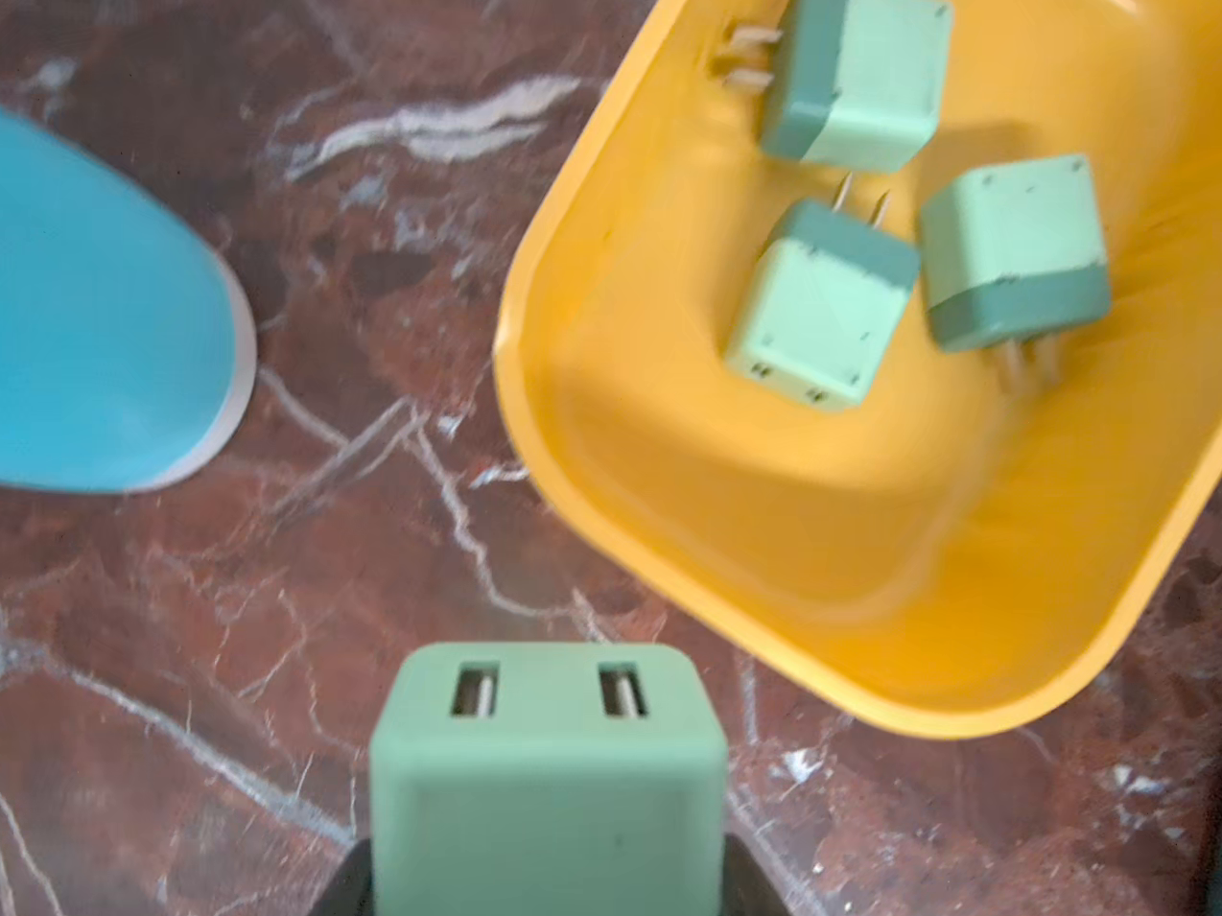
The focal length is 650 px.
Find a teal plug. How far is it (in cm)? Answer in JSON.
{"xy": [549, 754], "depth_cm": 6.9}
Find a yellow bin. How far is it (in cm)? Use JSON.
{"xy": [927, 546], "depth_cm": 20.7}
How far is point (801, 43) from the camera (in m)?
0.18
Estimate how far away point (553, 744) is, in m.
0.07
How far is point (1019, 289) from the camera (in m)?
0.18
